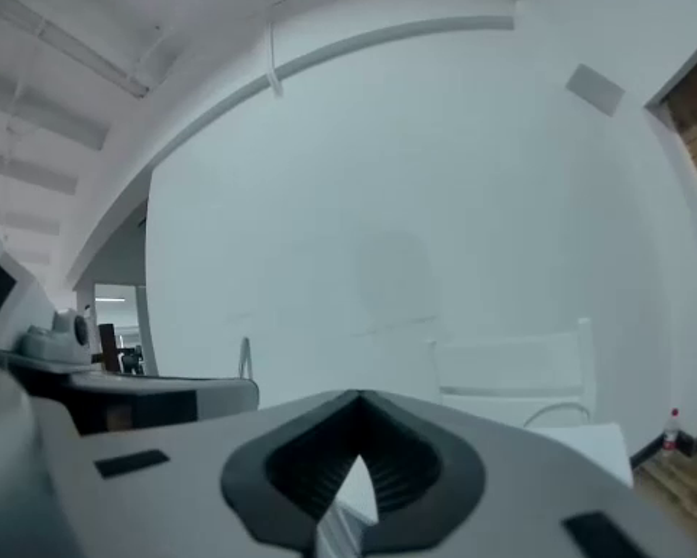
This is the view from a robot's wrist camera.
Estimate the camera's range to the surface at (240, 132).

~91.6 cm

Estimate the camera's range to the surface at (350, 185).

~71.4 cm

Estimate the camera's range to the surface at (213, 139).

~98.4 cm

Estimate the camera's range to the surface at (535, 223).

~52.7 cm

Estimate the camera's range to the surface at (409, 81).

~68.2 cm

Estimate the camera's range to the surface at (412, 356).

~61.0 cm

